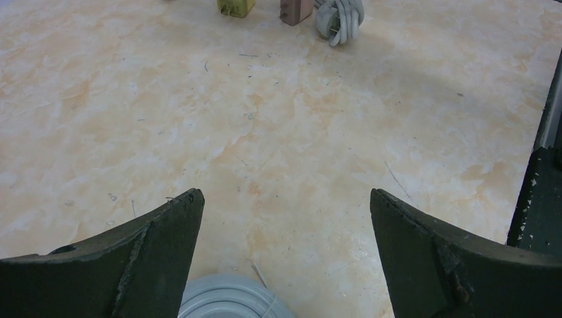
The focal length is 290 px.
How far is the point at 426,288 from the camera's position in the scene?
0.09 meters

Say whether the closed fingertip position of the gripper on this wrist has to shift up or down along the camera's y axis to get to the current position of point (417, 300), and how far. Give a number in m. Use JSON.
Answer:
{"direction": "down", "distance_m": 0.029}

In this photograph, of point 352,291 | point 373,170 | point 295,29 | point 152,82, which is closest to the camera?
point 352,291

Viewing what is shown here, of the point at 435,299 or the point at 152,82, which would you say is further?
the point at 152,82

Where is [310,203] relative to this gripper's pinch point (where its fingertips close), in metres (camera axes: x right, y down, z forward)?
(0.023, 0.021, 0.112)

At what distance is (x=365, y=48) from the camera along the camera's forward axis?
37.8 centimetres

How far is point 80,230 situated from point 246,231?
14.4 centimetres

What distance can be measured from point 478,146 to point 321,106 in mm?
171

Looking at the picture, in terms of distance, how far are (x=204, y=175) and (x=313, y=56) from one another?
207mm

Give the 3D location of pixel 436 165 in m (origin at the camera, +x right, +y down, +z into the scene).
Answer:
(0.150, 0.006, 0.283)

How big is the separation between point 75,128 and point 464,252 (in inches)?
14.21

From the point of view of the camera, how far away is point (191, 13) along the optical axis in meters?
0.42

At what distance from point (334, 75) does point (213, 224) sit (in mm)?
224

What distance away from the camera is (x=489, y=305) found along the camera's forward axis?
0.06 m

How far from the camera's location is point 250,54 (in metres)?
0.37

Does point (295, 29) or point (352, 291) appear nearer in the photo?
point (352, 291)

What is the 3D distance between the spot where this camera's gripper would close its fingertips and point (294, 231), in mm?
108

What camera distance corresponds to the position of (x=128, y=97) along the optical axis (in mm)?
327

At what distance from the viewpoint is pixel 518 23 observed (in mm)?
412

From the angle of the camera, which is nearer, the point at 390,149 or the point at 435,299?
the point at 435,299

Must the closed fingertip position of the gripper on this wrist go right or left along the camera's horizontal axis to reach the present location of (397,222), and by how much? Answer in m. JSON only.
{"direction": "right", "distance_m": 0.045}

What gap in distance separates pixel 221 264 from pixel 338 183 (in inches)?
5.00

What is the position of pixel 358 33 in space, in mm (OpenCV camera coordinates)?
(101, -173, 394)

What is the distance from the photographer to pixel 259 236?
24.5 cm

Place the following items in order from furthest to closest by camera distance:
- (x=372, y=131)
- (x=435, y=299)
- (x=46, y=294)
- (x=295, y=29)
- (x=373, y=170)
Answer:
(x=295, y=29) → (x=372, y=131) → (x=373, y=170) → (x=435, y=299) → (x=46, y=294)

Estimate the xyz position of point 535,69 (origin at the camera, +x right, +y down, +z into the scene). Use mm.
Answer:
(317, -113, 359)

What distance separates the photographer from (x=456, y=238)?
8.5 cm
